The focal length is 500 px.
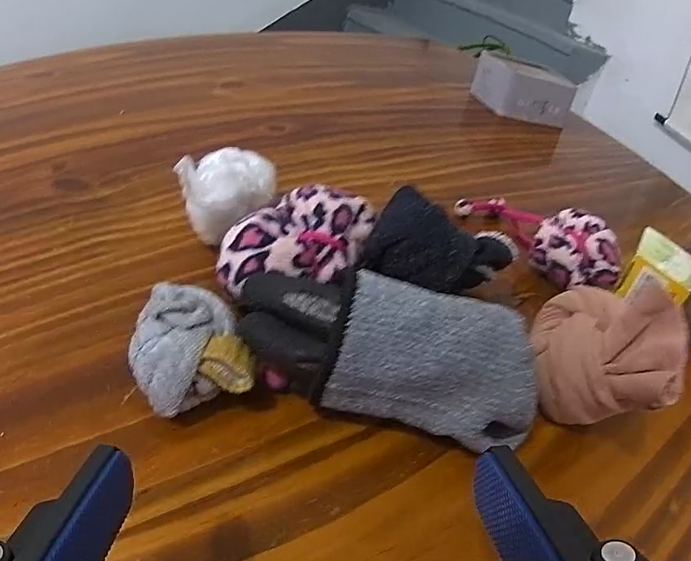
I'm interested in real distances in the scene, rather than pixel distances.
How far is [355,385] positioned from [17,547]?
125mm

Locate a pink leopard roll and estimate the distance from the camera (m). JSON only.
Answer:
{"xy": [287, 240], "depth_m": 0.218}

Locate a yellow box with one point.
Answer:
(660, 273)

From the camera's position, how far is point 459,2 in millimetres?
1629

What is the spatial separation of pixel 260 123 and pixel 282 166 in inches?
2.99

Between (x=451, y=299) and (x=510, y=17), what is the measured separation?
1.67m

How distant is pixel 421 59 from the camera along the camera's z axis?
676 mm

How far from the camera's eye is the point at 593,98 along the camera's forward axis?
57.13 inches

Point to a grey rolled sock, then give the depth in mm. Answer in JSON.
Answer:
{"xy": [181, 346], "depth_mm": 170}

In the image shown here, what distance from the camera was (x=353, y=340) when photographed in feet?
0.55

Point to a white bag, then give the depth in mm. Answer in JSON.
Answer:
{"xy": [226, 183], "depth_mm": 249}

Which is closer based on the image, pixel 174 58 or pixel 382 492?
pixel 382 492

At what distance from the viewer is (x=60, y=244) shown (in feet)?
0.80

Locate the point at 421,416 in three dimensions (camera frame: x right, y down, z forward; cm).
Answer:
(2.9, 5.0, 18.0)

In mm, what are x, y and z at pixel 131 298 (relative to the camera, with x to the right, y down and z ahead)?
(-102, 8, 224)

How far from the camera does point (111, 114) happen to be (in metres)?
0.38

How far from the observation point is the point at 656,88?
1.23 meters

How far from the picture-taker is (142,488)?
15.6cm

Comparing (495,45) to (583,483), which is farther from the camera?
(495,45)

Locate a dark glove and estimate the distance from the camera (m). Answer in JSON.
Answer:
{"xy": [425, 240], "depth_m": 0.229}

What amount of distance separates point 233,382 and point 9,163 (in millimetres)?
268

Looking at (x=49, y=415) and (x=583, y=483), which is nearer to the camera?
(x=49, y=415)
